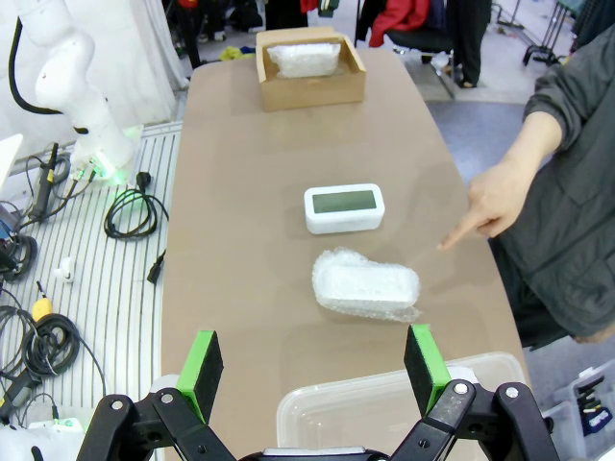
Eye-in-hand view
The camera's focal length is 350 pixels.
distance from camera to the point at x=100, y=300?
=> 70.4 cm.
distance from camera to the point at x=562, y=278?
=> 54.5 cm.
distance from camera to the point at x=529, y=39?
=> 282.5 cm.
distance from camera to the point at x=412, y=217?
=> 63.4 cm.
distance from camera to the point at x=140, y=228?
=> 79.0 cm.
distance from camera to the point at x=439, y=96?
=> 219.0 cm.
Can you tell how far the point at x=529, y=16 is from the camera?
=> 322.3 cm.
